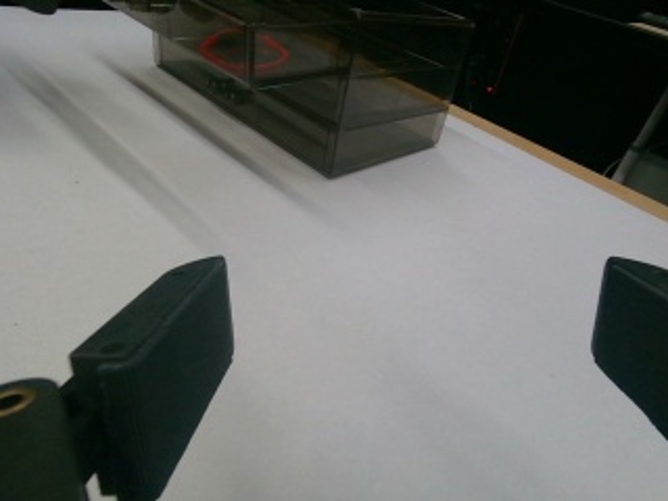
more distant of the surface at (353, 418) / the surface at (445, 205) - the surface at (445, 205)
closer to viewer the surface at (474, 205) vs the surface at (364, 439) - the surface at (364, 439)
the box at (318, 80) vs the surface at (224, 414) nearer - the surface at (224, 414)
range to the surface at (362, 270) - 23.9 cm
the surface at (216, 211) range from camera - 26.0 cm
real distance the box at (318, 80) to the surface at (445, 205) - 11.9 cm
